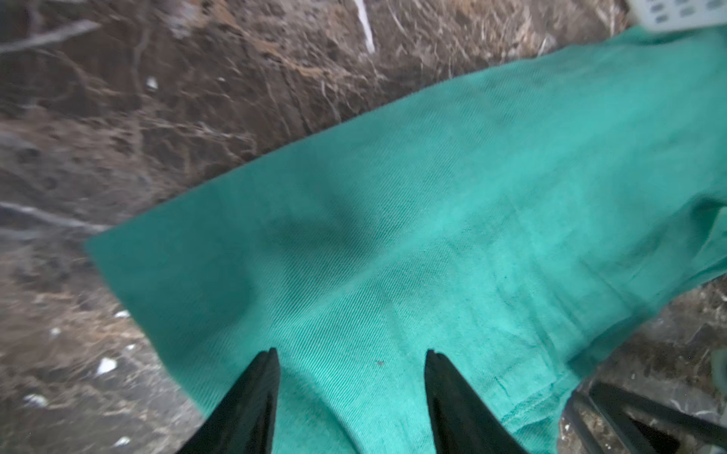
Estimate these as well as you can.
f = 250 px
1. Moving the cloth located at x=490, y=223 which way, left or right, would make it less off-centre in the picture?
left
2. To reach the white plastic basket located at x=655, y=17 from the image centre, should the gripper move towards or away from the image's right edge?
towards
